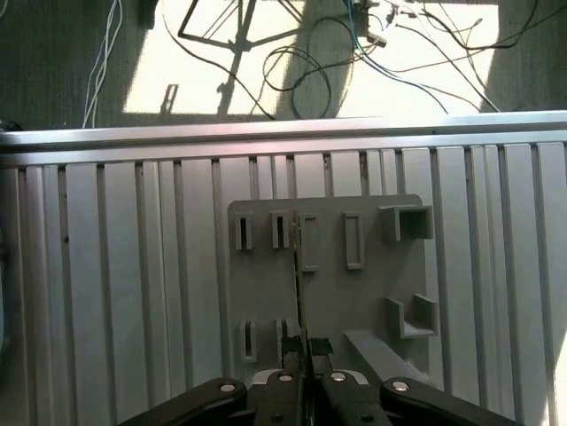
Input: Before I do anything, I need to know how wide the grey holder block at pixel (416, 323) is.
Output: About 0.050 m.
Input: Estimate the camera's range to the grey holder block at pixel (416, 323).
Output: About 0.351 m.
